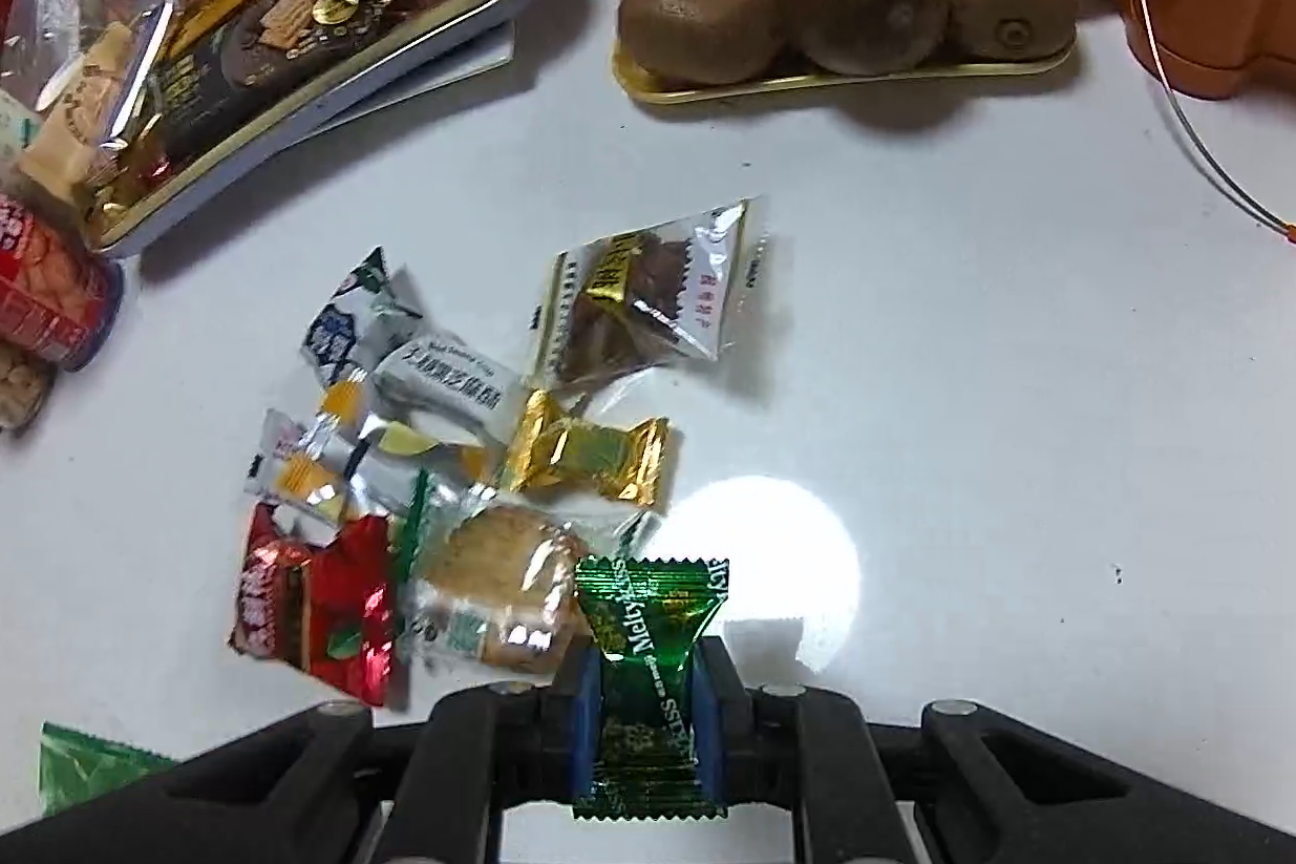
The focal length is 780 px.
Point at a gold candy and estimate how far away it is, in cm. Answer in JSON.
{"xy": [554, 449], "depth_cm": 24.4}
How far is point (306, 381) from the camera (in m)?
0.316
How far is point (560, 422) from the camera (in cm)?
24.6
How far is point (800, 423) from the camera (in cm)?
24.4
